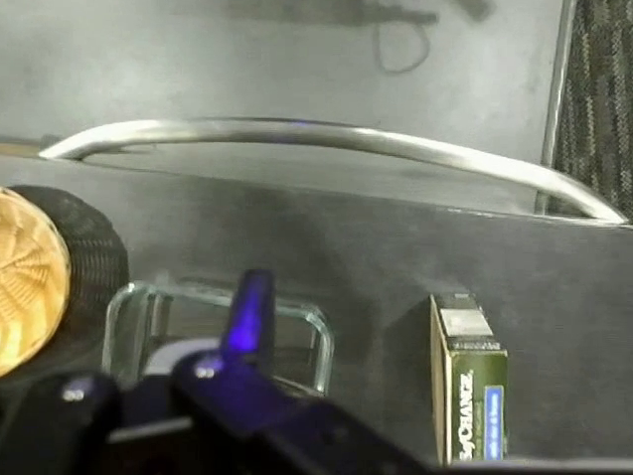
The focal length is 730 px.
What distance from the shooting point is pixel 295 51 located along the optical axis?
58.56 inches

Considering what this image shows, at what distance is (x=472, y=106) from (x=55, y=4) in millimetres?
884

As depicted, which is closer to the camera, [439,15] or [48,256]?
[48,256]

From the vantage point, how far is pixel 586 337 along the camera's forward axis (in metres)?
0.591

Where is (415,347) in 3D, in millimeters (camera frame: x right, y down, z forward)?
(83, 92, 608)

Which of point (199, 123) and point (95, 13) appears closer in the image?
point (199, 123)

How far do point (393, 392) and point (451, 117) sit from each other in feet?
3.134

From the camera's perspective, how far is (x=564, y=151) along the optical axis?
4.745ft

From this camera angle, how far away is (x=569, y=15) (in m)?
1.420

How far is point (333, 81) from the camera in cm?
148.7

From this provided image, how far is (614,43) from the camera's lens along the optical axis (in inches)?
55.91

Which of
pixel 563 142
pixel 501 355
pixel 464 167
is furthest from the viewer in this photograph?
pixel 563 142

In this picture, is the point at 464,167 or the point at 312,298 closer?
the point at 312,298

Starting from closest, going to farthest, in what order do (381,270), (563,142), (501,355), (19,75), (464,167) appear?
(501,355)
(381,270)
(464,167)
(563,142)
(19,75)

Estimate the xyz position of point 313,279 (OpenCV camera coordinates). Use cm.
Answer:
(-0.2, 3.5, 61.1)

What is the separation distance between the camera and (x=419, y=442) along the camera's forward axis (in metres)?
0.616

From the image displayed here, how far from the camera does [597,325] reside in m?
0.588

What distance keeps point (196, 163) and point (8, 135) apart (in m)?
0.972

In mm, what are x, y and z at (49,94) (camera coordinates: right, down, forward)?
(-559, -299, 1548)

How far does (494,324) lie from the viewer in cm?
59.8

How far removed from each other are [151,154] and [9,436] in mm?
638

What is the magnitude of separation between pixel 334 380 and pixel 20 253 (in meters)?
0.287

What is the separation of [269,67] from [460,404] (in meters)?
1.178
